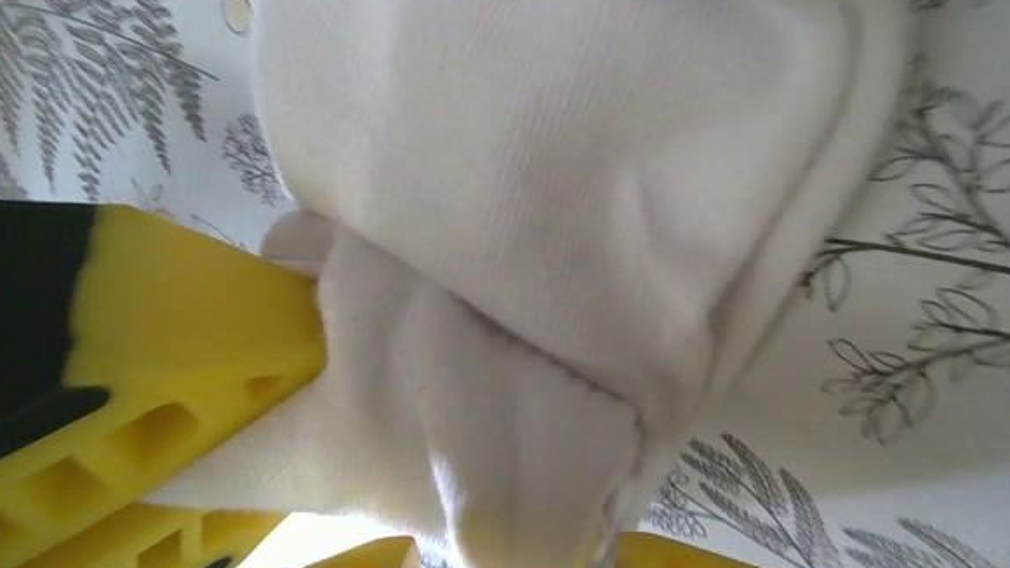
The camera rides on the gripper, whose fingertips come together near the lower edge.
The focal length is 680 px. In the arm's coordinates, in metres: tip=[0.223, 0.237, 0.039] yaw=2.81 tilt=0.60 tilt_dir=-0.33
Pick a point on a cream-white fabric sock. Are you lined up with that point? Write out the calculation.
Cream-white fabric sock: pixel (571, 122)
Where the gripper would land if lowered straight down: (518, 566)
Offset right in the picture ≈ -0.005 m (measured in the arm's xy plane; from this camera angle, the point appears right of the landing spot)
Offset up in the picture ≈ 0.057 m
Picture right, in the arm's axes = (cos(yaw), sin(yaw)) = (cos(2.81), sin(2.81)) = (-0.946, 0.326)
Picture up, in the arm's axes = (-sin(yaw), cos(yaw)) = (-0.326, -0.946)
Move = offset right × picture right + offset up × picture up = -0.005 × (-0.946, 0.326) + 0.057 × (-0.326, -0.946) = (-0.014, -0.056) m
New position = tip + move = (0.223, 0.237) + (-0.014, -0.056) = (0.209, 0.181) m
Length of the move = √((-0.014)² + (-0.056)²) = 0.058 m
Lined up (within 0.02 m)? 0.058 ≥ 0.02, so no
